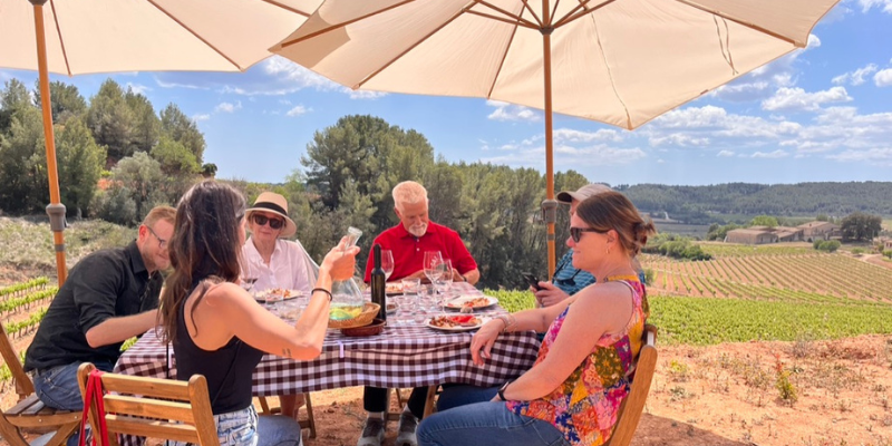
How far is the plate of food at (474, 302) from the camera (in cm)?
293.2
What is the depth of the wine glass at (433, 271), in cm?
295.7
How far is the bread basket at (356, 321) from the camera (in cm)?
238.9
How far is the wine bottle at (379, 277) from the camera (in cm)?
265.6
